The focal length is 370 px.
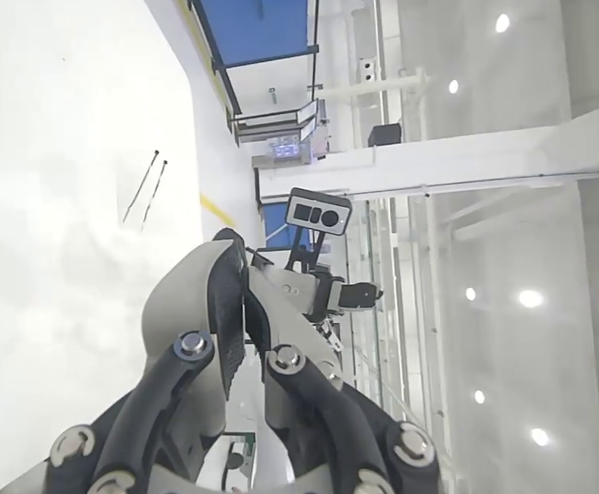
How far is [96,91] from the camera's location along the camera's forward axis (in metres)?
0.37

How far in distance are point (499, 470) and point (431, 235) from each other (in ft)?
8.93

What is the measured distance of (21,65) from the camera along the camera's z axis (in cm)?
25.7

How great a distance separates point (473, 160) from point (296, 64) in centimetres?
176.8

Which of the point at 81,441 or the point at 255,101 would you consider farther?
the point at 255,101

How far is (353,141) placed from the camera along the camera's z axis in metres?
4.92

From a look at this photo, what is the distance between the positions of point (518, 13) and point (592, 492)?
3988 millimetres

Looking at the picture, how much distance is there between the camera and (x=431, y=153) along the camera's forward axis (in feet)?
10.88

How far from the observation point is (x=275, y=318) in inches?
4.12

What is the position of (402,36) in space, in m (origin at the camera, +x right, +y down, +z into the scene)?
(1.282, -2.691, 4.864)

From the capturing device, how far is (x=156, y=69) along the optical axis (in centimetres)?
55.4

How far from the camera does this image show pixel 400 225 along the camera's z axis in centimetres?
530.6

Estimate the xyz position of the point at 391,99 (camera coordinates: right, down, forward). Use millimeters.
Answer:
(1202, -1983, 5084)

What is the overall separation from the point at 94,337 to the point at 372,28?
209.85 inches

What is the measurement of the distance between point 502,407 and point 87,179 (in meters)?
4.57

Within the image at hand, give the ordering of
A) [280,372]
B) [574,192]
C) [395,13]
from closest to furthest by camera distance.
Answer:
[280,372], [574,192], [395,13]

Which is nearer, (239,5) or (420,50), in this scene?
(239,5)

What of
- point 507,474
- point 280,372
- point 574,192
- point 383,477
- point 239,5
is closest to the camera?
point 383,477

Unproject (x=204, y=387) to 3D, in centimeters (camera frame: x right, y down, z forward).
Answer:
(-2.5, 3.7, 8.7)

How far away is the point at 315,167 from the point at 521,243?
6.848ft

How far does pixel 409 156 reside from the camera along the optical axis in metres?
3.38

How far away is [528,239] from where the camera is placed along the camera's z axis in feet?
11.75

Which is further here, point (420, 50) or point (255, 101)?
point (420, 50)
